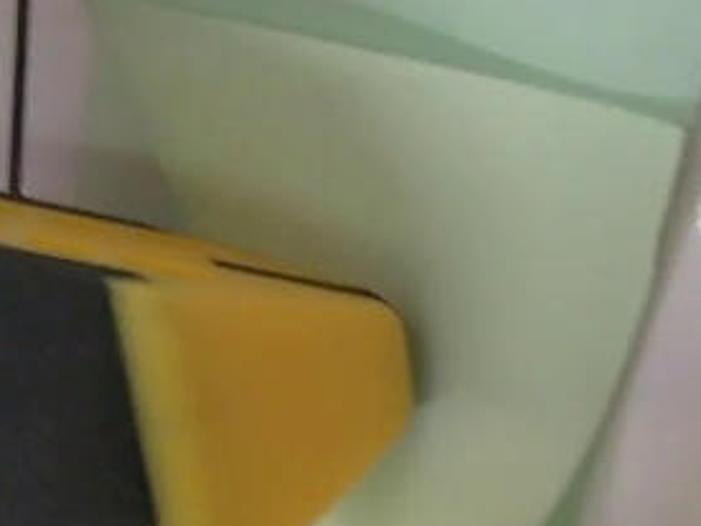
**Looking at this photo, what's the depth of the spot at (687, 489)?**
~10.2 cm

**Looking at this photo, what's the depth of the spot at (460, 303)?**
~11.8 cm

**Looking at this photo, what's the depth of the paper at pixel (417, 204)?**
~12.1 cm

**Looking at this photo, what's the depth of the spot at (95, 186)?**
~15.8 cm

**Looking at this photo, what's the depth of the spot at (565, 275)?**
~10.9 cm

